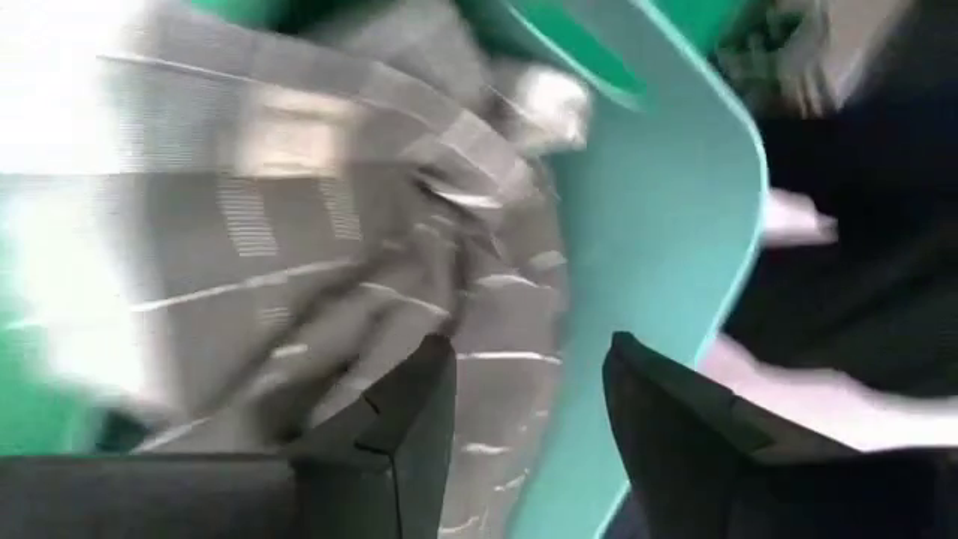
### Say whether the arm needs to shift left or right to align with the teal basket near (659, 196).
Right

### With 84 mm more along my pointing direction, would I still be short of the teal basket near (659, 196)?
Yes

